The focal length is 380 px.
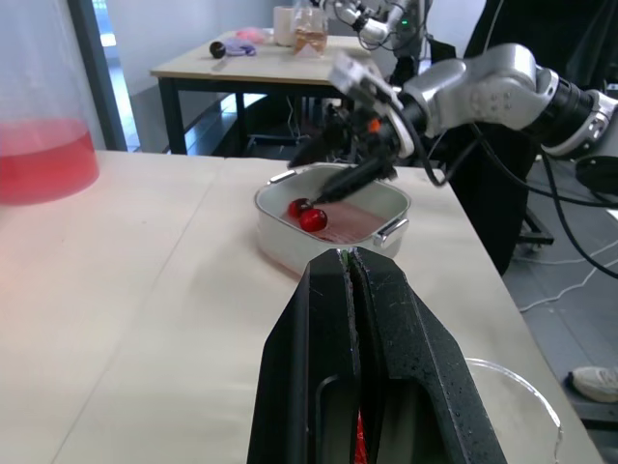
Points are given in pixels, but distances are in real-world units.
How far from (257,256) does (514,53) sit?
0.324 metres

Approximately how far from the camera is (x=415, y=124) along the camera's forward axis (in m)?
0.373

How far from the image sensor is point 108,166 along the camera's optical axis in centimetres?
65.6

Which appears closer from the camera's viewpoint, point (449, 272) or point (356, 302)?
point (356, 302)

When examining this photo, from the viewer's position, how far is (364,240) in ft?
1.164

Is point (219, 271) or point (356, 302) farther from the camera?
point (219, 271)

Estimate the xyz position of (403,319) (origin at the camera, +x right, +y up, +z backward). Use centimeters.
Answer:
(1.5, -1.5, -6.6)

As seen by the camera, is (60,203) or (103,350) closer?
(103,350)

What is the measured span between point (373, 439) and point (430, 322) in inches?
0.87

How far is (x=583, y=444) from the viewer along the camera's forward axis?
285 millimetres

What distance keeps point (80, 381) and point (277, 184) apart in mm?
266

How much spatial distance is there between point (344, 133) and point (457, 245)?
0.213 metres

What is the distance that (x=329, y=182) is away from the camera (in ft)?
1.303

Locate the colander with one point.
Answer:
(359, 209)

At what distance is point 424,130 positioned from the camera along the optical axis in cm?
38.9

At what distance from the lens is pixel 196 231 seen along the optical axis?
492mm

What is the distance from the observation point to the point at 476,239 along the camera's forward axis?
1.641 ft

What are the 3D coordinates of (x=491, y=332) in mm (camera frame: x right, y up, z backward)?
(175, -98, -380)
